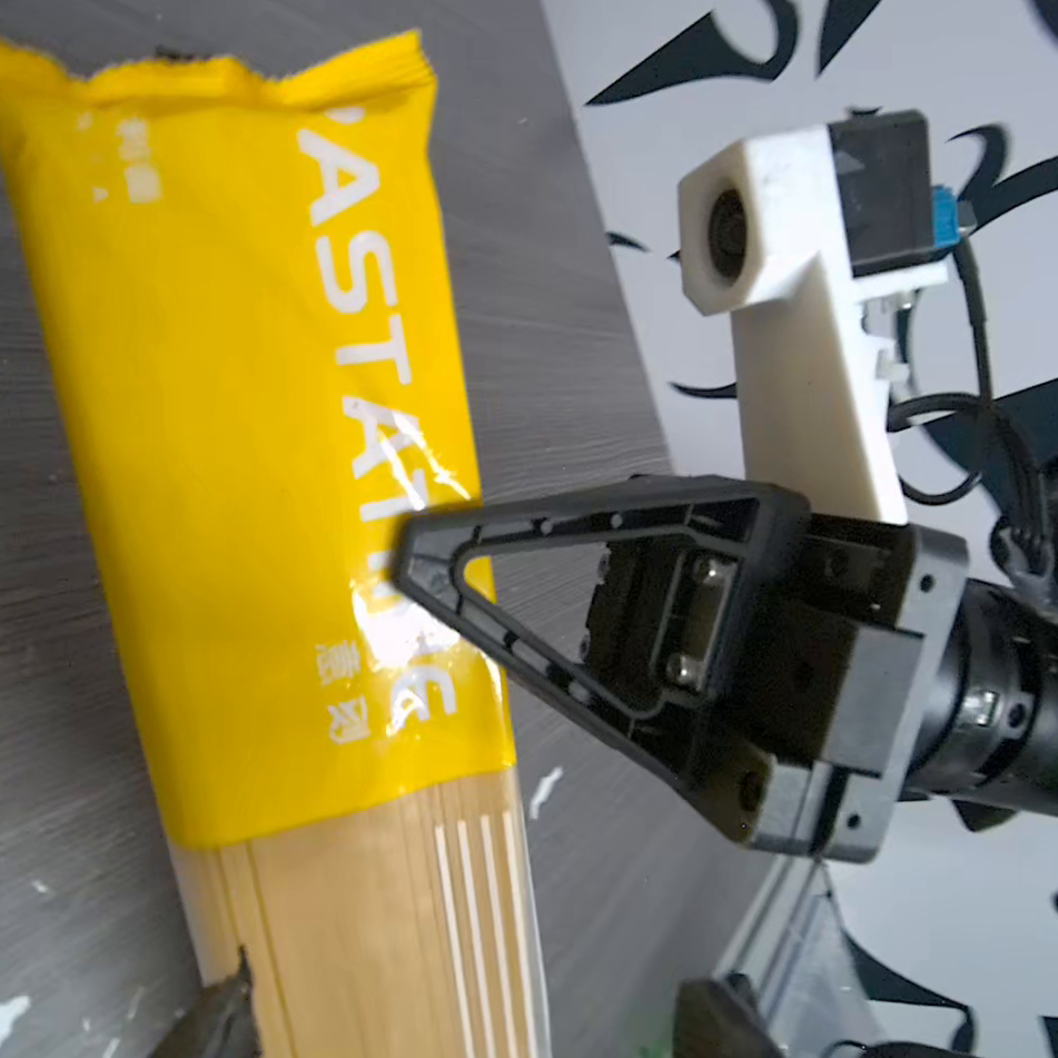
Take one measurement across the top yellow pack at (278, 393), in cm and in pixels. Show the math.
Physical span ≈ 8.1 cm
Endpoints: (72, 450), (458, 345)
Span in the image = √((458 - 72)² + (450 - 345)²) = 400 px
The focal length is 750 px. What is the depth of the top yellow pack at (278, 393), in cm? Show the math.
Distance = focal length × physical span / span in the image = 750 × 8.1 / 400 = 15.2 cm
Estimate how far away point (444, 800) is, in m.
0.17
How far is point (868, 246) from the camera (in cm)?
16.1
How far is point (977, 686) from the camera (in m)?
0.17
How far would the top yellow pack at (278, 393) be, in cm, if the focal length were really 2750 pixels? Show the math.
Distance = focal length × physical span / span in the image = 2750 × 8.1 / 400 = 55.7 cm
